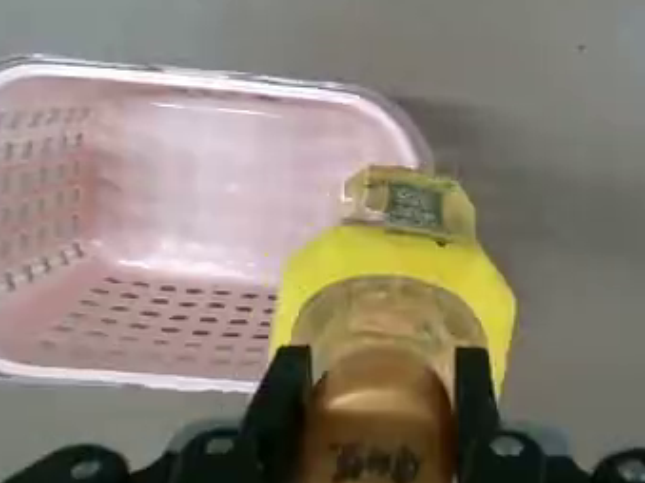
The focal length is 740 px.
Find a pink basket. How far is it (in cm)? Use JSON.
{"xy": [122, 212], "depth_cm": 60.8}
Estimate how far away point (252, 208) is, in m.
0.61
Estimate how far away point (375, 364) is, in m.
0.14
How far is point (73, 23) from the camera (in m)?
0.60
